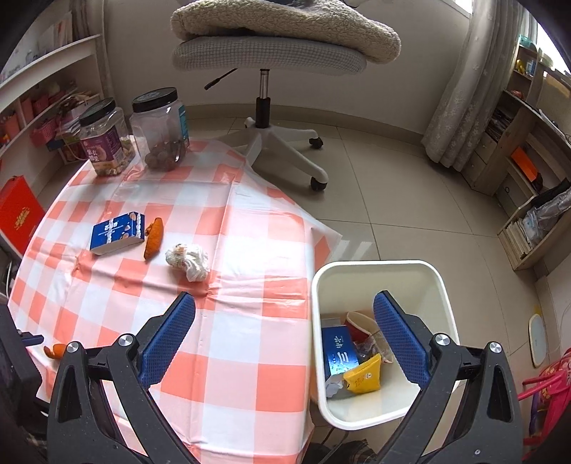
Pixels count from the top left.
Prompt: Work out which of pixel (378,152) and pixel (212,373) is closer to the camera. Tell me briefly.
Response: Pixel (212,373) is closest.

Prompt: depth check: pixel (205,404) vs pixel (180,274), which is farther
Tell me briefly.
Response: The more distant is pixel (180,274).

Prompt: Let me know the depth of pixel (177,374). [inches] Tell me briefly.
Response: About 7.4 inches from the camera.

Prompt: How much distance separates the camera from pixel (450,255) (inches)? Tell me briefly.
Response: That's 26.3 inches.

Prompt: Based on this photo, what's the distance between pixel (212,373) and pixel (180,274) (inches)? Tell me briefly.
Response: Close to 5.3 inches.

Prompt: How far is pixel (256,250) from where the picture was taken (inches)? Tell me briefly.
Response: The depth is 11.8 inches.

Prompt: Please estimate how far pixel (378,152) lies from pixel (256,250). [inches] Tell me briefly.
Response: Looks like 40.0 inches.

